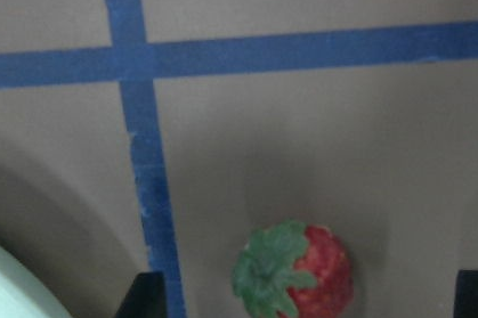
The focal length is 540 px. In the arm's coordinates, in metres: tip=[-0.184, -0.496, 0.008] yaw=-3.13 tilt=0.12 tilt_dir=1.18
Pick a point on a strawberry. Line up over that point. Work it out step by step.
Strawberry: pixel (291, 275)
Where the gripper would land: (310, 294)
Gap right in the image ≈ -0.005 m
Gap up in the image ≈ 0.018 m
Image right, in the arm's axes = (cos(yaw), sin(yaw)) = (cos(-3.13), sin(-3.13)) = (-1.000, -0.012)
Image up, in the arm's axes = (-sin(yaw), cos(yaw)) = (0.012, -1.000)
Move = gap right × image right + gap up × image up = -0.005 × (-1.000, -0.012) + 0.018 × (0.012, -1.000) = (0.005, -0.018) m
New position = tip + move = (-0.184, -0.496) + (0.005, -0.018) = (-0.179, -0.514) m
Length of the move = √(0.005² + (-0.018)²) = 0.019 m
Lined up already (within 0.02 m)? 0.019 < 0.02, so yes
